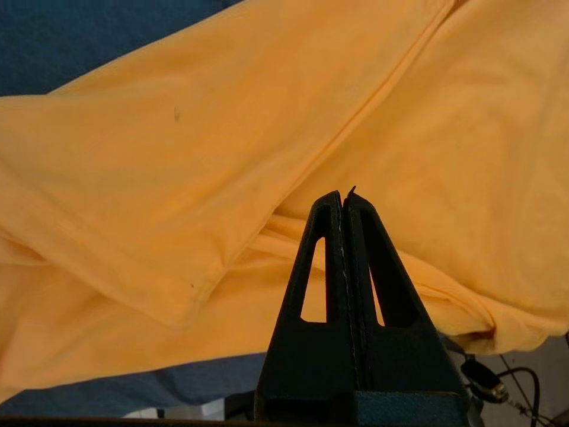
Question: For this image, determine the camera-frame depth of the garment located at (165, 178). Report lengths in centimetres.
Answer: Depth: 19.0 cm.

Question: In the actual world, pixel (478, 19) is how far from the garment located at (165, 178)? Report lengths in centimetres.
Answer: I get 21.4 cm.

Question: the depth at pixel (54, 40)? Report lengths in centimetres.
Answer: Pixel (54, 40) sits about 19.3 cm away.

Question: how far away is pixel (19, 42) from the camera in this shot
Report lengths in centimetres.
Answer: Estimated at 19.0 cm.

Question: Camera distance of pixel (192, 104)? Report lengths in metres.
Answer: Roughly 0.195 m.

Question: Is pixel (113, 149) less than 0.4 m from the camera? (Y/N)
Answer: Y

